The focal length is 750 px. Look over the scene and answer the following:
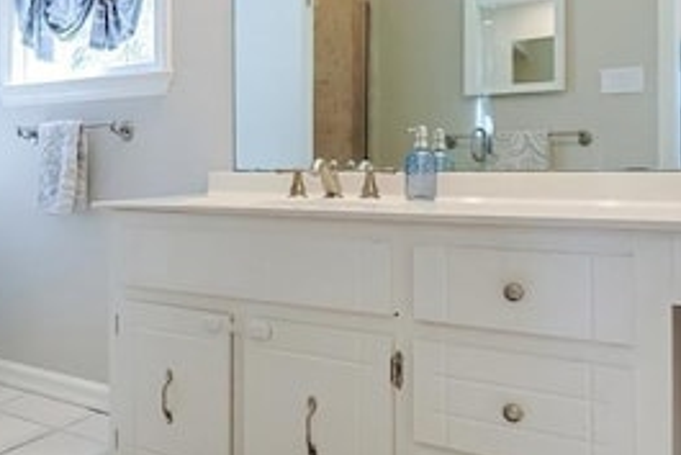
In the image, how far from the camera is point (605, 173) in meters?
1.84

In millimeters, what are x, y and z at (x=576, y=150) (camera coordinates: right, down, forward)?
(513, -186, 1868)

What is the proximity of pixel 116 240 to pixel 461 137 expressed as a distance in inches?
35.5

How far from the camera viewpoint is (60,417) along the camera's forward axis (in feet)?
8.10

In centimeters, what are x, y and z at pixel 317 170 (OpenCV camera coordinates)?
(-8, -16, 213)

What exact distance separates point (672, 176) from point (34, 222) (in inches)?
79.3

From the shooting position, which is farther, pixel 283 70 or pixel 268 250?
pixel 283 70

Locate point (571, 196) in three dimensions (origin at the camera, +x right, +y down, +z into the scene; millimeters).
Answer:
(497, -80, 1864)

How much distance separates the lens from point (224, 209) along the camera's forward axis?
1.66m

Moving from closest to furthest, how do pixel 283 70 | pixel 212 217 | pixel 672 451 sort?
pixel 672 451 → pixel 212 217 → pixel 283 70

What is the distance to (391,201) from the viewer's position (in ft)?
6.40

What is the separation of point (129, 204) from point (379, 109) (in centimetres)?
72

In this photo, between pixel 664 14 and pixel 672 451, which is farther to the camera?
pixel 664 14

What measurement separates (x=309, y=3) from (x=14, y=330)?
169 centimetres

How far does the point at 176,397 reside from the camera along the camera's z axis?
1.78 metres

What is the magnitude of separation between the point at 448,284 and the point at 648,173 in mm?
591

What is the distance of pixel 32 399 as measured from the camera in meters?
2.61

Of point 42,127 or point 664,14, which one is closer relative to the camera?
point 664,14

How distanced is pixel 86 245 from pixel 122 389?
2.85ft

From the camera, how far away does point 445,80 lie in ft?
6.53

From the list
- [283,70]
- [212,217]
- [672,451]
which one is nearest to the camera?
[672,451]

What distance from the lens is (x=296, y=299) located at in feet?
5.35

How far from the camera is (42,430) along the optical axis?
7.69ft
